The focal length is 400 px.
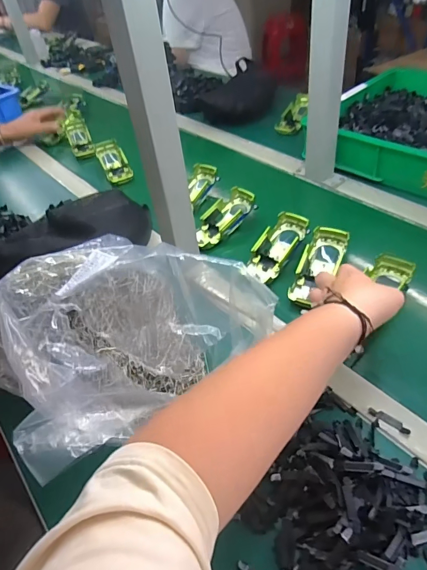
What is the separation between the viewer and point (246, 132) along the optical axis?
98.9 cm

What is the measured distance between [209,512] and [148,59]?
0.423 m

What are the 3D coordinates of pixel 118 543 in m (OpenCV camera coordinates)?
(-0.051, 0.137, 0.212)

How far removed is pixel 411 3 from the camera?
2.188 m

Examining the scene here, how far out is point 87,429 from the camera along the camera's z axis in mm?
382

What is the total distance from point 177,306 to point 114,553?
1.166 ft

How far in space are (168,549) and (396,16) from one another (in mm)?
2823

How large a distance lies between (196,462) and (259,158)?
725 millimetres

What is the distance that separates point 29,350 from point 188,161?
818 mm

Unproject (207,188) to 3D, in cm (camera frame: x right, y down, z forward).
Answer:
(-1.1, -18.1, 74.7)

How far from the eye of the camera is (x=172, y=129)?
47.9 centimetres

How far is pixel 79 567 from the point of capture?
198 millimetres

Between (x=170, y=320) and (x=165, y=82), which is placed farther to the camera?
(x=170, y=320)

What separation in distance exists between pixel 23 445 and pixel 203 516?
0.177 metres

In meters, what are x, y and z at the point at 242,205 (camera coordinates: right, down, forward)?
(0.051, -0.140, 0.706)

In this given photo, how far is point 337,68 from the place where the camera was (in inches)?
25.08

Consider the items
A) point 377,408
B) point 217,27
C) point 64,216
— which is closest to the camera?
point 377,408

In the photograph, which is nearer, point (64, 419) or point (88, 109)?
point (64, 419)

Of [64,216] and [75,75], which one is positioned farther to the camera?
[75,75]

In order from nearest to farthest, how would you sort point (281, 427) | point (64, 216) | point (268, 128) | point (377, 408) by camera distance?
point (281, 427)
point (377, 408)
point (64, 216)
point (268, 128)

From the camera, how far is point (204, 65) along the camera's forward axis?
1510 millimetres

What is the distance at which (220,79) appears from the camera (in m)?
1.238

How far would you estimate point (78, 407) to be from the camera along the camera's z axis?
0.390m
